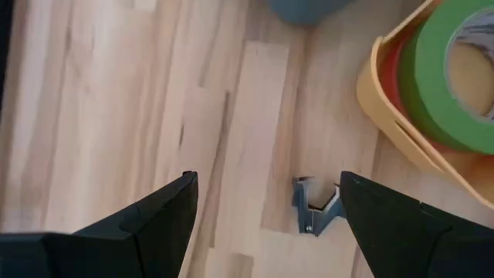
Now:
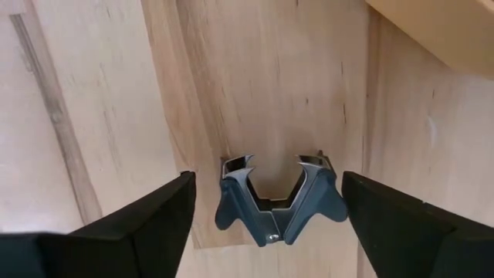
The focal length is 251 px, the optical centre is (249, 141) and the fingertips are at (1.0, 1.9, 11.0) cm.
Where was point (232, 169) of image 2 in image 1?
[301, 180]
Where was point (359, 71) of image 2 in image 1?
[370, 156]
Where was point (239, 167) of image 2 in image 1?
[305, 180]
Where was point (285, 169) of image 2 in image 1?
[322, 194]
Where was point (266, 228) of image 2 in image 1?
[307, 221]
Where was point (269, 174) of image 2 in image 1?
[314, 195]
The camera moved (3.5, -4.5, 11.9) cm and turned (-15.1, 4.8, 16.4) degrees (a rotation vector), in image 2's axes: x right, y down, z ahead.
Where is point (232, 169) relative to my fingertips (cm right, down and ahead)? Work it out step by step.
In image 1: (301, 180)
Lens distortion: small
Without the rotation = (301, 180) rotated by (15.1, -4.8, -16.4) degrees = (279, 101)
Shift in y = 101 − 169 = -68 px
Pixels from centre = 101 − 141 = -40 px
Depth = (focal length × move down − pixels from centre × move ahead) ÷ shift = (251 × (-4.5) − (-40) × 11.9) ÷ (-68) = (-1129.5 − (-476)) ÷ (-68) = -653.5 ÷ (-68) = 9.6 cm
Right of the camera = (x − centre x) × depth ÷ focal length = (232 − 249) × 9.6 ÷ 251 = -0.7 cm
Down from the camera = (y − centre y) × depth ÷ focal length = (169 − 141) × 9.6 ÷ 251 = 1.1 cm
Offset = (right, down, depth) − fingertips = (-0.7, 1.1, 9.6) − (1.0, 1.9, 11.0) = (-1.7, -0.8, -1.4) cm
Would closing now pinch that exact spot? maybe
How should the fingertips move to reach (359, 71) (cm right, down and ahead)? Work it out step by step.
In image 1: (370, 156)
Lens distortion: small, but the shift is too small to rely on once the turn is undone
Depth by eye ≈ 11.2 cm
Right of the camera = (x − centre x) × depth ÷ focal length = (359 − 249) × 11.2 ÷ 251 = 4.9 cm
Down from the camera = (y − centre y) × depth ÷ focal length = (71 − 141) × 11.2 ÷ 251 = -3.1 cm
Offset = (right, down, depth) − fingertips = (4.9, -3.1, 11.2) − (1.0, 1.9, 11.0) = (3.9, -5.0, 0.2) cm
Would closing now pinch that exact spot? no
